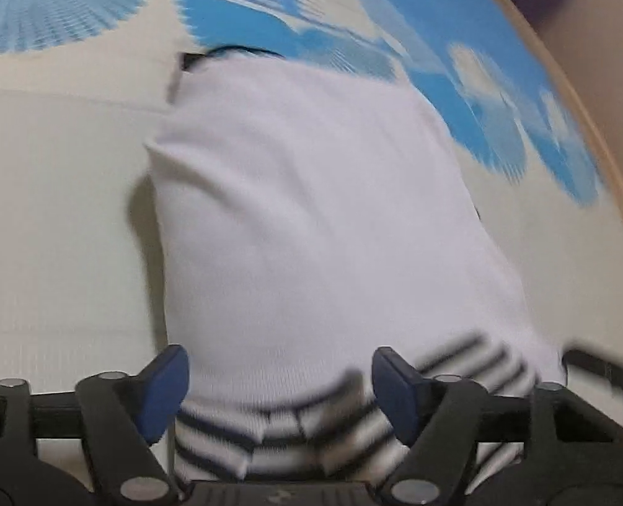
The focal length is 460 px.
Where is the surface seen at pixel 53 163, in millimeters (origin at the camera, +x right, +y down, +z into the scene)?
(-136, -47, 214)

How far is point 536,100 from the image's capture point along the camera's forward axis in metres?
0.826

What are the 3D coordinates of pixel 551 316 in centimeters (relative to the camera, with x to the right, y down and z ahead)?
(26.5, 7.0, 45.7)

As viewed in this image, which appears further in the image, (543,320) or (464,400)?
(543,320)

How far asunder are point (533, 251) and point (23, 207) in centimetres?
50.1

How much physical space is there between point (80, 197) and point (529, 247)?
46.6 centimetres

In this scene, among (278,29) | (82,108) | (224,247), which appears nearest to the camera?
(224,247)

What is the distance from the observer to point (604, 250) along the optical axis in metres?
0.683

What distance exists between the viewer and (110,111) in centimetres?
25.1

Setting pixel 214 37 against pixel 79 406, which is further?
pixel 214 37

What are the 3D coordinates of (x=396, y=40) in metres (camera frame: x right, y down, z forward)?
(0.115, -0.278, 0.555)

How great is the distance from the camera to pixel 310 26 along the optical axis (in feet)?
1.463

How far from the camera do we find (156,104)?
0.274 m

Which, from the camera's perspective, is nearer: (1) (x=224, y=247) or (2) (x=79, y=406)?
(2) (x=79, y=406)

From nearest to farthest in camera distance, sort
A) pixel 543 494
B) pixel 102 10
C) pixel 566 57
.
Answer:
pixel 543 494, pixel 102 10, pixel 566 57

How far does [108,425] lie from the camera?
76mm

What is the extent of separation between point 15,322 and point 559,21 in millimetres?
1667

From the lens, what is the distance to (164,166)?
18.0 centimetres

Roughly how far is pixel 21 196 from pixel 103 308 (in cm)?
7.3

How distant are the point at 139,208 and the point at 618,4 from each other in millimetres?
1566

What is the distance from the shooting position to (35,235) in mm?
193

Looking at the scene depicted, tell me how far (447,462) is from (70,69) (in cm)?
29.2

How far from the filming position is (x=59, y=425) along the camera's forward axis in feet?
0.267
